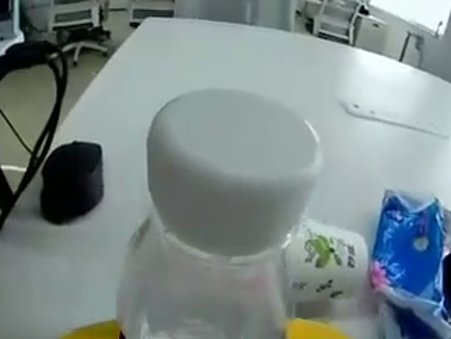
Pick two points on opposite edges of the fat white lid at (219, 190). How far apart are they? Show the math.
True span ≈ 3.5 cm
Edge pixels: (197, 249), (255, 94)
Span in pixels = √((255 - 197)² + (249 - 94)²) = 165 px
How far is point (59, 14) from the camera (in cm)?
207.7
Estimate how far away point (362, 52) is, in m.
0.877
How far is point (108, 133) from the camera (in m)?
0.345
